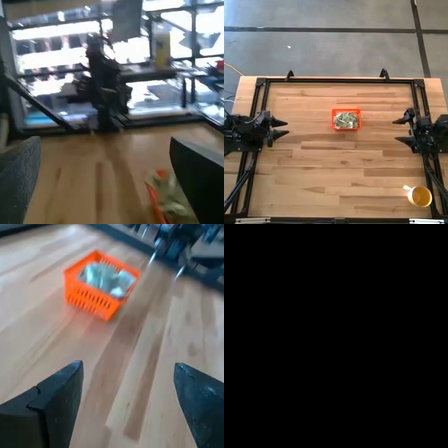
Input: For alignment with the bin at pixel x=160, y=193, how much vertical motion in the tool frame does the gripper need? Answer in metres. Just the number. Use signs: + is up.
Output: -0.205
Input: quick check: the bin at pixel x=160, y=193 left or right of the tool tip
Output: right
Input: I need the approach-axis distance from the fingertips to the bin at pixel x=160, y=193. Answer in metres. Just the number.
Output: 0.188
